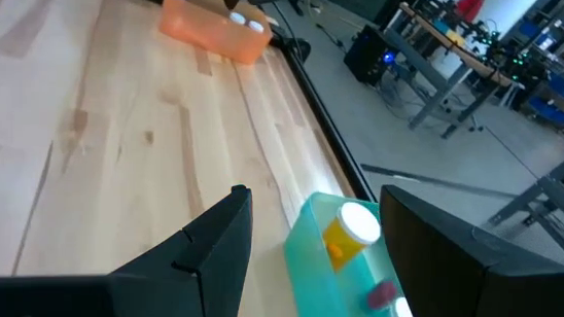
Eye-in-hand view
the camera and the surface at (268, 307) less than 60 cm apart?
yes
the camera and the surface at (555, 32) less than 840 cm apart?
yes
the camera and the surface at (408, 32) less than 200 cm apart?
no
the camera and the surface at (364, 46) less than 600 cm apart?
yes
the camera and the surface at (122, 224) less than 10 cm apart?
no
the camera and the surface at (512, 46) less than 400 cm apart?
yes
